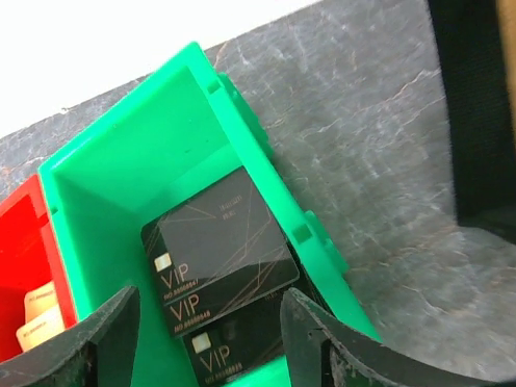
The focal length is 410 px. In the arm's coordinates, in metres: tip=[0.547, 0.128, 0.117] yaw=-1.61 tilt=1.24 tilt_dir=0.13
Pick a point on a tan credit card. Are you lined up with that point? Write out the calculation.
Tan credit card: at (46, 326)
Spot straight below the gripper: (289, 328)
Error right in the image ~ -0.166 m
Error up in the image ~ 0.010 m
Image right, in the arm's axes = (cos(yaw), sin(yaw)) = (cos(-1.61), sin(-1.61)) = (-0.039, -0.999)
Image up, in the arm's axes = (-sin(yaw), cos(yaw)) = (0.999, -0.039)
Move = error right * image right + error up * image up = -0.166 * (-0.039, -0.999) + 0.010 * (0.999, -0.039) = (0.016, 0.165) m
Goal = tip + move = (0.547, 0.128) + (0.016, 0.165) = (0.563, 0.293) m
Length of the move = sqrt(0.016**2 + 0.165**2) = 0.166 m
Lined up (within 0.02 m)? 0.166 >= 0.02, so no
